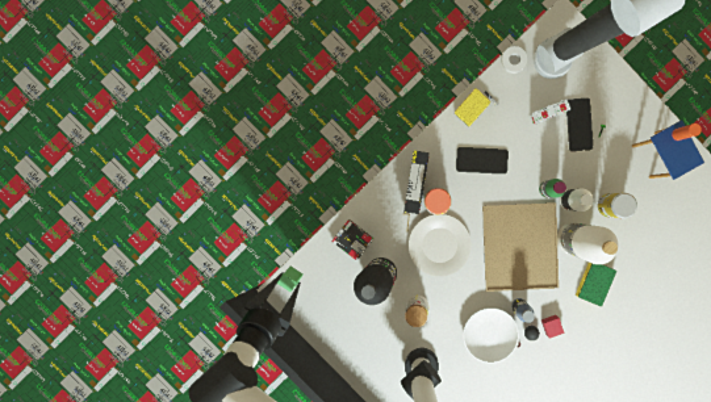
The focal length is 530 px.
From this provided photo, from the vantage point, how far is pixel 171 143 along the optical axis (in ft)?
7.411

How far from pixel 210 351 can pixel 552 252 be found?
58.20 inches

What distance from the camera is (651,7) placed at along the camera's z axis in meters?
0.807

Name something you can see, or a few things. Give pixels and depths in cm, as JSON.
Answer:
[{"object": "phone", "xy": [580, 125], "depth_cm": 138.2}, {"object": "box", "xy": [417, 181], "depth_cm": 136.4}, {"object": "plate", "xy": [439, 245], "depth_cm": 144.1}]

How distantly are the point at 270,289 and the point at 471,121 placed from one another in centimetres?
70.0

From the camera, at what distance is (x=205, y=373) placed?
0.873 m

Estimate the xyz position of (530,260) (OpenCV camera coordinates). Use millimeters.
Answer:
(481, 164, 1406)

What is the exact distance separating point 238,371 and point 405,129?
1429 millimetres

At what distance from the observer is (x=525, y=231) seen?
1408 millimetres

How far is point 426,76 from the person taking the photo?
2.114 meters

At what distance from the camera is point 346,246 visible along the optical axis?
1452mm

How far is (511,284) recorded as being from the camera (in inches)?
55.63

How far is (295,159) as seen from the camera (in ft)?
7.181

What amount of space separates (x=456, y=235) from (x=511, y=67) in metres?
0.477

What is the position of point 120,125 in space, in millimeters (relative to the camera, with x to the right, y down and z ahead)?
(-920, -297, 2288)
